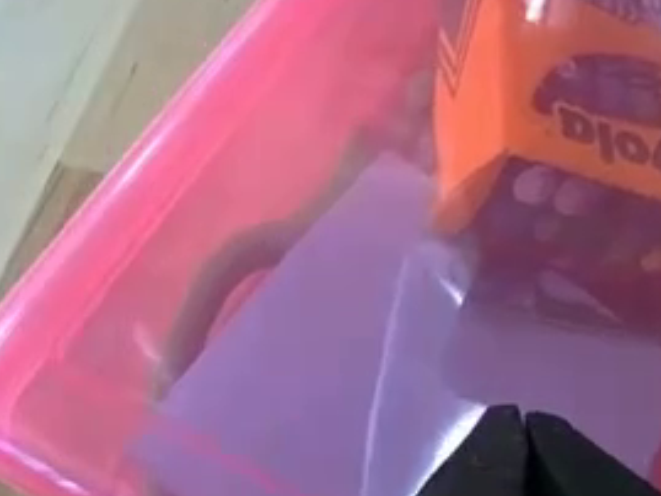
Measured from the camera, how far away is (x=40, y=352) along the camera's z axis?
0.570 feet

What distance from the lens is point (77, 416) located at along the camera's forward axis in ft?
0.546

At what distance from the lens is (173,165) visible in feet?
0.633

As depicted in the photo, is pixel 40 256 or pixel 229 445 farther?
pixel 40 256

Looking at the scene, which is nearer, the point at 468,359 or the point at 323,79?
the point at 468,359

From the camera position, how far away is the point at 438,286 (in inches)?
6.30

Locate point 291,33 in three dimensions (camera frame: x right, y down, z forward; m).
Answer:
(-0.009, -0.052, 0.204)

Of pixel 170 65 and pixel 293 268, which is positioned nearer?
pixel 293 268

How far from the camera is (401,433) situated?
0.485 ft

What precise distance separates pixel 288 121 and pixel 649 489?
0.136 meters

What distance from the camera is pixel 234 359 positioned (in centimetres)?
16.3

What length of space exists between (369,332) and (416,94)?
0.203 ft

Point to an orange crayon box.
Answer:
(640, 74)

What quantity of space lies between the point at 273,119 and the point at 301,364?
64mm

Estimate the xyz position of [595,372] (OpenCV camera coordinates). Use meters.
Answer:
(0.051, 0.024, 0.147)

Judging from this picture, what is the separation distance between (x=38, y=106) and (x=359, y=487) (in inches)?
5.06

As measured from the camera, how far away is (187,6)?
0.224 metres

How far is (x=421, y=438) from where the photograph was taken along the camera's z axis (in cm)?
14.6
